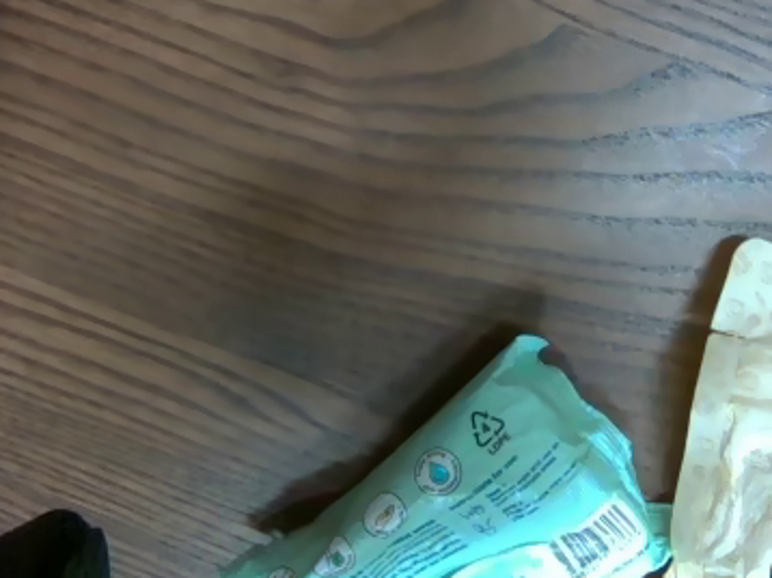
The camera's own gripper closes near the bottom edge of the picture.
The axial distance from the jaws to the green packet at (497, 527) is 7.7 centimeters.
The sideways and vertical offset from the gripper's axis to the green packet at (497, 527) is 1.9 centimeters right and 6.9 centimeters down.
